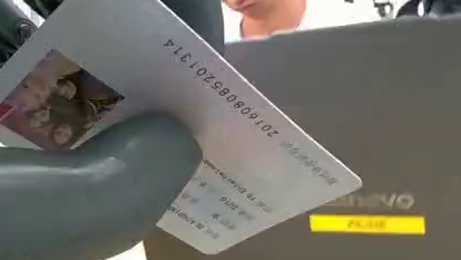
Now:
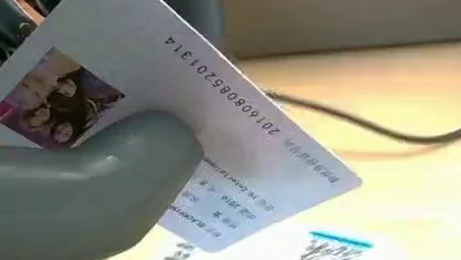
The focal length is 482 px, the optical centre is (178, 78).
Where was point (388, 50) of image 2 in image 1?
out of view
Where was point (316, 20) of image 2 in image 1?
out of view
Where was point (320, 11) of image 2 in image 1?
out of view
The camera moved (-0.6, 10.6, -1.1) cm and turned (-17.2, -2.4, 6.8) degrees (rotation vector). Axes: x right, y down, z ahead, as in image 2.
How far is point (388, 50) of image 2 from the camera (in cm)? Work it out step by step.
In image 1: out of view, so can't triangulate
Depth ≈ 40.1 cm
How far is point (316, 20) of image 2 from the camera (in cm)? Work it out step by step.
In image 1: out of view, so can't triangulate
Depth ≈ 41.9 cm
